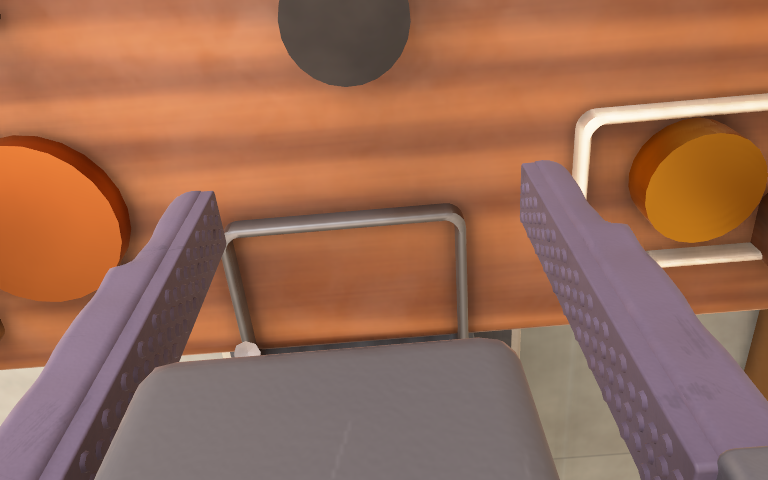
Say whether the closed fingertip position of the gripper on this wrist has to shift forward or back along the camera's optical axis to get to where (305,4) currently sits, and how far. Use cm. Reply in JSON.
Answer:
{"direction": "forward", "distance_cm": 9.0}

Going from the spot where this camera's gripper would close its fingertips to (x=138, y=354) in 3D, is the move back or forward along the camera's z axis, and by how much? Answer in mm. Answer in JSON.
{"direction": "back", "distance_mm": 59}

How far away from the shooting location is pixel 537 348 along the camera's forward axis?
56.65 inches

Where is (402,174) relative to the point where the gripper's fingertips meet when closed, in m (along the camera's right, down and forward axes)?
(0.016, -0.032, 0.225)

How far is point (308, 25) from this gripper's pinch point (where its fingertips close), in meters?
0.127

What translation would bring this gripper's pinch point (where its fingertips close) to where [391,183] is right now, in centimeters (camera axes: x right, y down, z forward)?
(0.9, -2.6, 22.8)

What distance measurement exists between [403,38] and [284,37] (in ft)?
0.167

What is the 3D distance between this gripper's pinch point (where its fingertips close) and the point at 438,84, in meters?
0.217

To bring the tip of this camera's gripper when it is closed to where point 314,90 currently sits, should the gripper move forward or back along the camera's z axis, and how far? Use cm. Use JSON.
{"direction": "forward", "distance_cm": 19.8}

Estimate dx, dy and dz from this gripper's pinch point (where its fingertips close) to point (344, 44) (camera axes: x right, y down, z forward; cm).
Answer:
(-1.3, -7.4, 9.8)

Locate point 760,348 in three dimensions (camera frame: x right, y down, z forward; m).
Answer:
(0.854, 0.246, 1.408)

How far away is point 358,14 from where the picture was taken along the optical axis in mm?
261

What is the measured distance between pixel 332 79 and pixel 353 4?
0.033 m

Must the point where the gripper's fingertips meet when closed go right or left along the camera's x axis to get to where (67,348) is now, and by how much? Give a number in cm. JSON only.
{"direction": "left", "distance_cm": 5.1}

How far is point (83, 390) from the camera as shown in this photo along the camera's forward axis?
0.097 metres

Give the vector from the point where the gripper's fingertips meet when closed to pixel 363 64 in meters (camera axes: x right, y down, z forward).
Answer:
(-0.005, -0.067, 0.103)

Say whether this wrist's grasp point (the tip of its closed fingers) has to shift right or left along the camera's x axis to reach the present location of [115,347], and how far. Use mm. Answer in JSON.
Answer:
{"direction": "left", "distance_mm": 43}

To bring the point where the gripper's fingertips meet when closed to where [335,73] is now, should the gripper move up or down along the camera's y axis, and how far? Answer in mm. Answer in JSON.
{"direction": "up", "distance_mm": 63}

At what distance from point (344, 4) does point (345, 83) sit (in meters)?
0.033

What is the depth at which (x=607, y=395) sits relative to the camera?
0.106 metres
